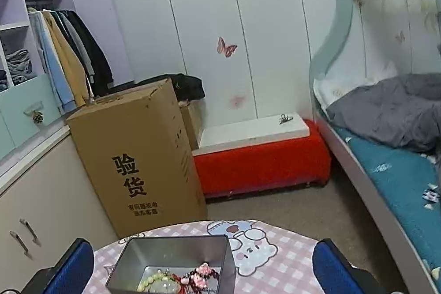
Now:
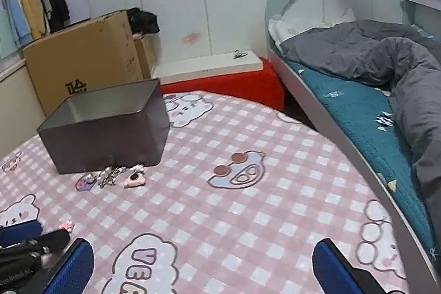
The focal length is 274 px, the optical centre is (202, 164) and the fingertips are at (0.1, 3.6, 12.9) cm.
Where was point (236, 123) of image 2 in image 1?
[300, 276]
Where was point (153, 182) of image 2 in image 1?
out of view
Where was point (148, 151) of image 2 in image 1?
out of view
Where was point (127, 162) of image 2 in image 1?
out of view
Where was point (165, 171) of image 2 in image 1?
out of view
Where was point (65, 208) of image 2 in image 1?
out of view
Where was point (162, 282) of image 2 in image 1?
out of view
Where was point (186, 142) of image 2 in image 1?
out of view
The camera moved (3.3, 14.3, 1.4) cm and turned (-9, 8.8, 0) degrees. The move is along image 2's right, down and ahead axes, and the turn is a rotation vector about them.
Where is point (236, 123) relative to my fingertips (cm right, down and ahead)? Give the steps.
In image 1: (300, 276)
Lens distortion: too large to triangulate
Depth by eye: about 33.8 cm
Right of the camera = (x - centre x) * depth / focal length = (236 - 202) * 33.8 / 274 = 4.2 cm
Down from the camera = (y - centre y) * depth / focal length = (123 - 164) * 33.8 / 274 = -5.1 cm
Offset = (right, down, depth) - fingertips = (4.2, -5.1, 33.8) - (0.1, 3.6, 12.9) = (4.1, -8.7, 20.9) cm
Between the fingers? no
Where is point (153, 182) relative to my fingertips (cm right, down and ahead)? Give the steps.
In image 1: out of view, so can't triangulate
Depth by eye: about 28.0 cm
Right of the camera = (x - centre x) * depth / focal length = (153 - 202) * 28.0 / 274 = -5.0 cm
Down from the camera = (y - centre y) * depth / focal length = (182 - 164) * 28.0 / 274 = 1.8 cm
Offset = (right, down, depth) - fingertips = (-5.0, 1.8, 28.0) - (0.1, 3.6, 12.9) = (-5.1, -1.8, 15.1) cm
Between the fingers? no
